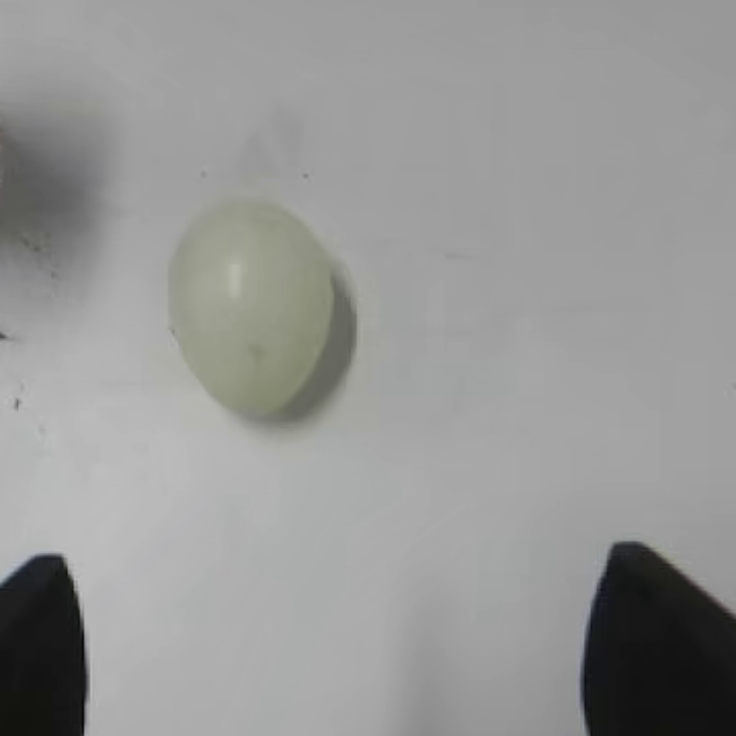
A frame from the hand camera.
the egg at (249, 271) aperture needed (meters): 0.044
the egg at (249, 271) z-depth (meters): 0.262
